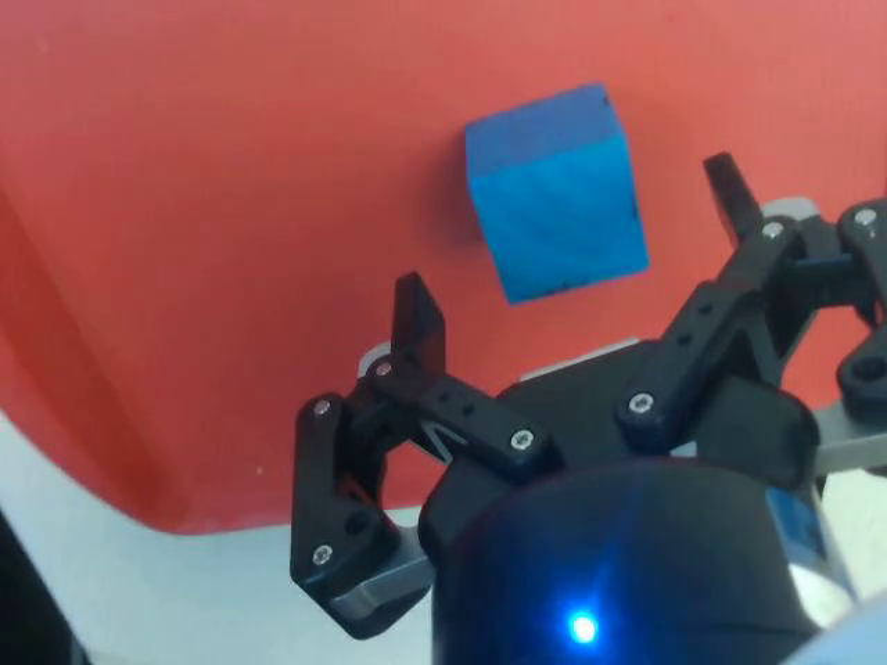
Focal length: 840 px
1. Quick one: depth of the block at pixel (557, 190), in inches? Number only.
9.7
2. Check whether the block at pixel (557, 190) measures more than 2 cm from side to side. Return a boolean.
True
